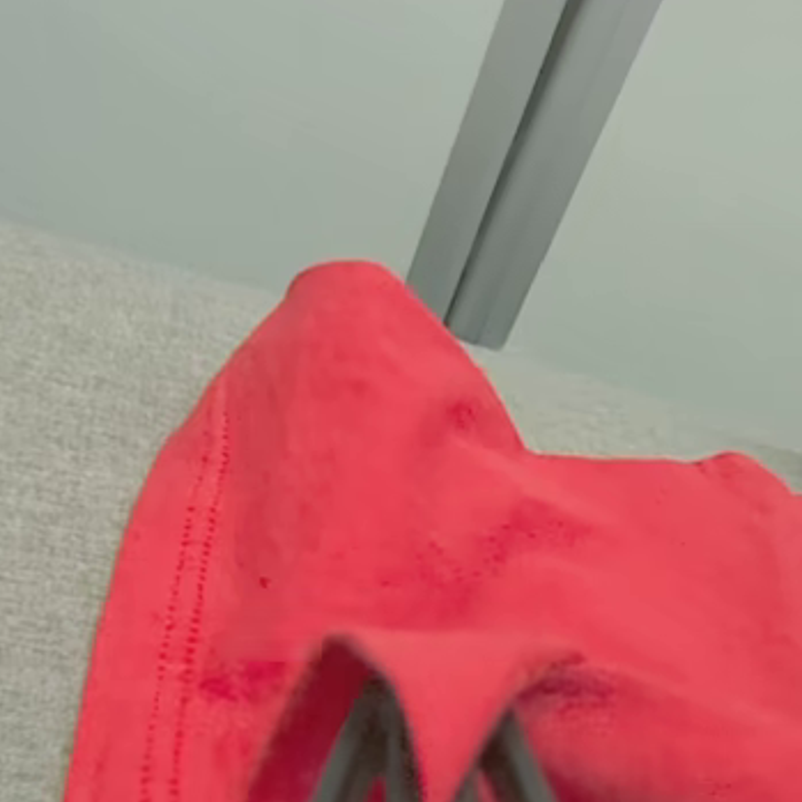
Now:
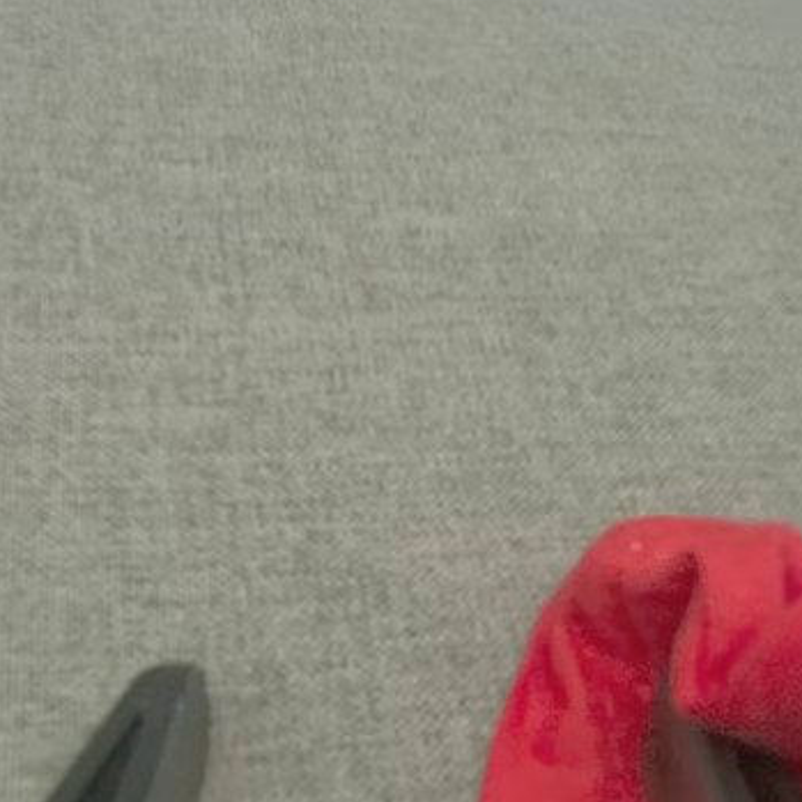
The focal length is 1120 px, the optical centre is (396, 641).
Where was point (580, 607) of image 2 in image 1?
[222, 628]
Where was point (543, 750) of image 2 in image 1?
[186, 686]
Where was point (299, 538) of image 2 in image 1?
[85, 576]
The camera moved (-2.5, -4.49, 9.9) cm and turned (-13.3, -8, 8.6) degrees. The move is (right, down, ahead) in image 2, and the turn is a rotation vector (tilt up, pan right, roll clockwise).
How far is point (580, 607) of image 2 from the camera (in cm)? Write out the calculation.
Match in image 1: (222, 628)
Lens distortion: small
Corrected for the turn = (222, 628) rotated by (13.3, 8, -8.6) degrees = (357, 380)
Shift in y = 380 − 607 = -227 px
Pixels from centre = 380 − 641 = -261 px
Depth = (focal length × move down − pixels from centre × move ahead) ÷ shift = (1120 × (-4.49) − (-261) × 9.9) ÷ (-227) = (-5028.8 − (-2583.9)) ÷ (-227) = -2444.9 ÷ (-227) = 10.8 cm
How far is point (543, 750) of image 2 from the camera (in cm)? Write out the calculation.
Match in image 1: (186, 686)
Lens distortion: small
Corrected for the turn = (186, 686) rotated by (13.3, 8, -8.6) degrees = (332, 445)
Shift in y = 445 − 750 = -305 px
Pixels from centre = 445 − 641 = -196 px
Depth = (focal length × move down − pixels from centre × move ahead) ÷ shift = (1120 × (-4.49) − (-196) × 9.9) ÷ (-305) = (-5028.8 − (-1940.4)) ÷ (-305) = -3088.4 ÷ (-305) = 10.1 cm
